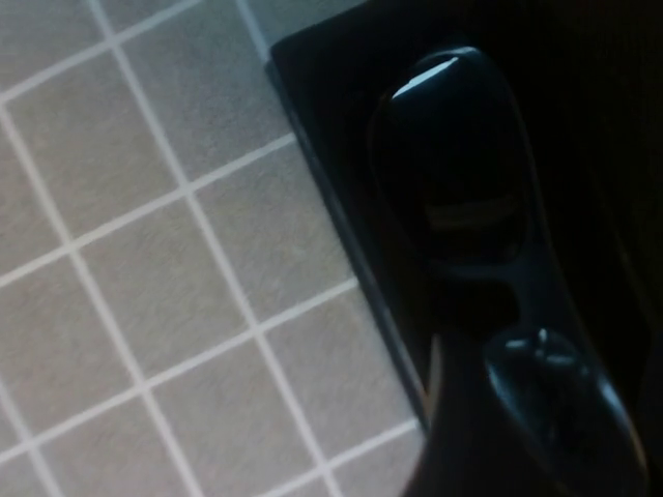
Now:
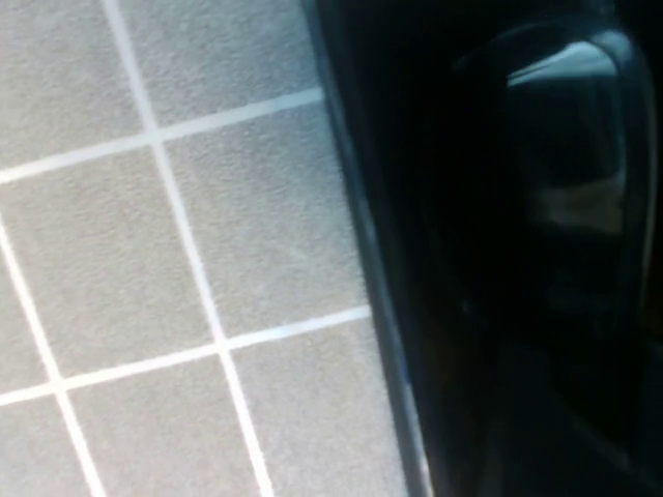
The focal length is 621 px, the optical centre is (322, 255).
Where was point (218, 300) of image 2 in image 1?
[248, 297]
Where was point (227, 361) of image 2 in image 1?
[262, 341]
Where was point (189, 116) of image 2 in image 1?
[208, 171]
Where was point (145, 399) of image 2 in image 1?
[208, 382]
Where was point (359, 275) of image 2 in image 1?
[345, 256]
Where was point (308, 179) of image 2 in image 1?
[296, 197]
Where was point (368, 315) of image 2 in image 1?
[356, 284]
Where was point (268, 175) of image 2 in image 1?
[269, 200]
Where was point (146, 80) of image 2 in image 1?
[176, 152]
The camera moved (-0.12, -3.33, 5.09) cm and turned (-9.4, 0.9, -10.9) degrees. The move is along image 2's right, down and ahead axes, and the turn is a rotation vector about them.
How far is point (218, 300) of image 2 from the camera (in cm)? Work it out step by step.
In image 1: (248, 297)
Lens distortion: small
With the camera's turn undone = (248, 297) rotated by (9.4, -0.9, 10.9) degrees = (241, 180)
Disparity in y = 180 − 300 = -120 px
Pixels from centre = 180 − 255 = -75 px
Depth = (focal length × move down − pixels from centre × move ahead) ÷ disparity = (621 × (-3.33) − (-75) × 5.09) ÷ (-120) = (-2067.93 − (-381.75)) ÷ (-120) = -1686.18 ÷ (-120) = 14.1 cm
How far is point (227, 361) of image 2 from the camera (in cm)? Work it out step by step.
In image 1: (262, 341)
Lens distortion: small
With the camera's turn undone = (262, 341) rotated by (9.4, -0.9, 10.9) degrees = (247, 226)
Disparity in y = 226 − 361 = -135 px
Pixels from centre = 226 − 255 = -29 px
Depth = (focal length × move down − pixels from centre × move ahead) ÷ disparity = (621 × (-3.33) − (-29) × 5.09) ÷ (-135) = (-2067.93 − (-147.61)) ÷ (-135) = -1920.32 ÷ (-135) = 14.2 cm
